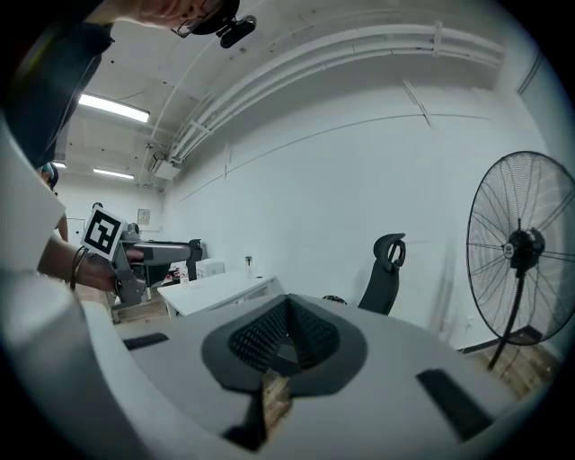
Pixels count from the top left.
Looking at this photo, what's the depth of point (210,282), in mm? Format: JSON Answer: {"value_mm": 1071}
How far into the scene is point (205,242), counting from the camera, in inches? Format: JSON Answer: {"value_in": 81.4}
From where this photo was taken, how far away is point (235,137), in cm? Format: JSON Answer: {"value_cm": 182.1}
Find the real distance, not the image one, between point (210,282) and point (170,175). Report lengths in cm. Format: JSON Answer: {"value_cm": 336.5}
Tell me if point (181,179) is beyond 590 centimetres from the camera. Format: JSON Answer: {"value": false}
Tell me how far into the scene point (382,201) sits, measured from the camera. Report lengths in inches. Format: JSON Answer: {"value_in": 34.6}
